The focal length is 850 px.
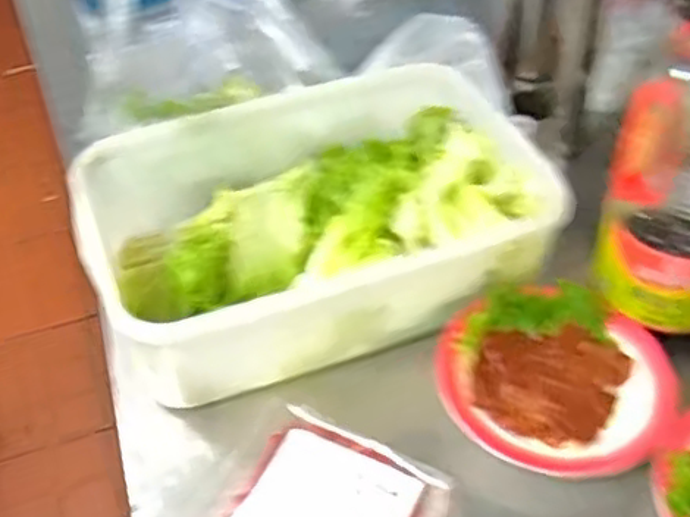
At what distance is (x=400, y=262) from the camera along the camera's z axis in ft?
2.00

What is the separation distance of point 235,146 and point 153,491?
1.033 ft

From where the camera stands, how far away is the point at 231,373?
62.5cm

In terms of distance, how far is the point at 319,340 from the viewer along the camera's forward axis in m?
0.64

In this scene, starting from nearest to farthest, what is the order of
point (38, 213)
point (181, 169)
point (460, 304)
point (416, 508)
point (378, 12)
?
point (416, 508) < point (460, 304) < point (181, 169) < point (378, 12) < point (38, 213)

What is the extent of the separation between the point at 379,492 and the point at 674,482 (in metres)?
0.19

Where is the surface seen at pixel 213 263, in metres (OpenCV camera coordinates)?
(-0.108, 0.004, 0.702)

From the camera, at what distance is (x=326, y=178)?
2.540 feet

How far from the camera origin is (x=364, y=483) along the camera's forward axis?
1.928ft

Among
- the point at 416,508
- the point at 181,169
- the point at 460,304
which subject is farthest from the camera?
the point at 181,169

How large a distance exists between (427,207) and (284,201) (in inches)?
5.54

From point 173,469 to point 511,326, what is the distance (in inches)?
10.88

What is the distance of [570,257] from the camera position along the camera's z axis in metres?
0.88

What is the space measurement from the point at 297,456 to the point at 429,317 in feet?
0.49

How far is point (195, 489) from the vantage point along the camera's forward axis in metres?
0.59

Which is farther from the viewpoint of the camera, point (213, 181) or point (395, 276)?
point (213, 181)

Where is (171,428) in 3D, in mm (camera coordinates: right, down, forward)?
(-128, 125, 632)

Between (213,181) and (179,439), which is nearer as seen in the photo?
(179,439)

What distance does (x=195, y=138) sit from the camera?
0.74 m

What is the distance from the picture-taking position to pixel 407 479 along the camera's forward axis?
0.59 meters

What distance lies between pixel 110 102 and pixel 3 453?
918mm

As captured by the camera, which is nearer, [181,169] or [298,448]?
[298,448]

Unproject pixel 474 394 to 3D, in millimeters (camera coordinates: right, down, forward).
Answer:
(95, 99, 628)
